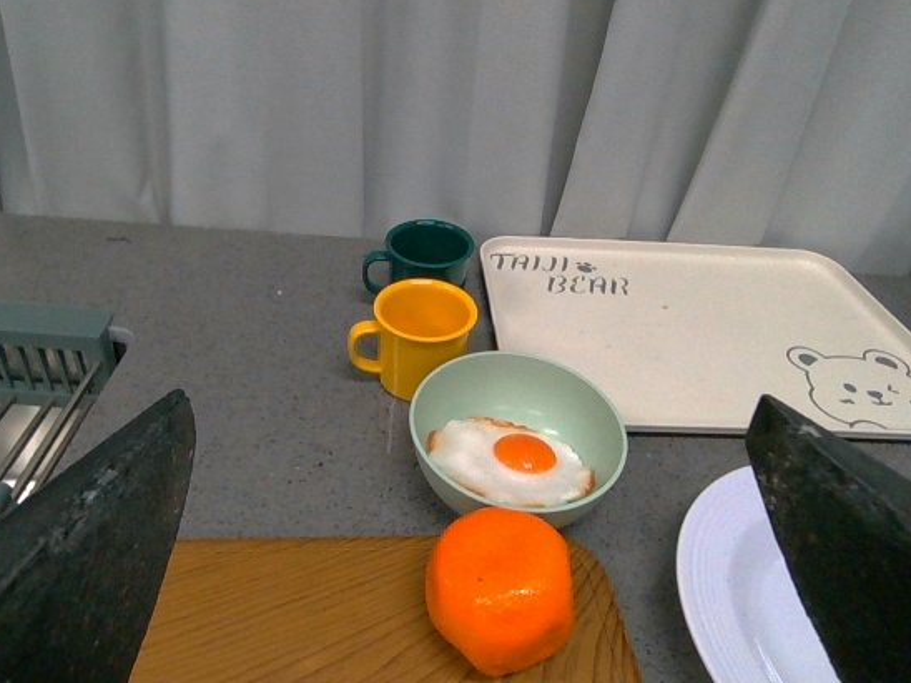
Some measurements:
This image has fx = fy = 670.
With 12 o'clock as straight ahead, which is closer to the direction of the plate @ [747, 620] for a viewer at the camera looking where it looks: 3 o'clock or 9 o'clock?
3 o'clock
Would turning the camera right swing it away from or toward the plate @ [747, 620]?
toward
